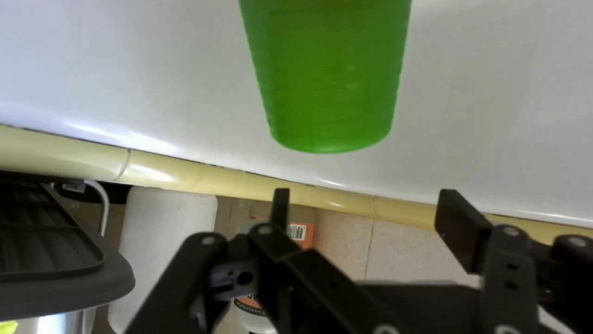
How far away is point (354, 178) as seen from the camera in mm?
266

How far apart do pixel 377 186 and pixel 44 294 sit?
21.4 cm

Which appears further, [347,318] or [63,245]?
[63,245]

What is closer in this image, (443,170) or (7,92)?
(7,92)

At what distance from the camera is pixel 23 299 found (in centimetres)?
14.0

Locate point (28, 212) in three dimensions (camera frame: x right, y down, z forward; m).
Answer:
(-0.202, 0.032, 0.254)

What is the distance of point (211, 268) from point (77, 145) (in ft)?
0.400

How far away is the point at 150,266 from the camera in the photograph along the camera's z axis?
0.283m

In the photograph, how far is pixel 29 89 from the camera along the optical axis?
0.148 metres

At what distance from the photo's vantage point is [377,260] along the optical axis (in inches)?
12.65

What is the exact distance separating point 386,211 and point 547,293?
0.605ft

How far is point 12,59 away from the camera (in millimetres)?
140

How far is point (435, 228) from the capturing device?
164 millimetres

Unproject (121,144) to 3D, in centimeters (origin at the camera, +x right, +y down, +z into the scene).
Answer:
(-9.8, -1.4, 18.7)

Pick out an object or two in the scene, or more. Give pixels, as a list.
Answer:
- green cup [331, 79]

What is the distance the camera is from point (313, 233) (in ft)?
1.117

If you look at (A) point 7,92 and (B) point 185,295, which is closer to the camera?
(B) point 185,295

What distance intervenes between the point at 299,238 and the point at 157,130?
0.579 feet
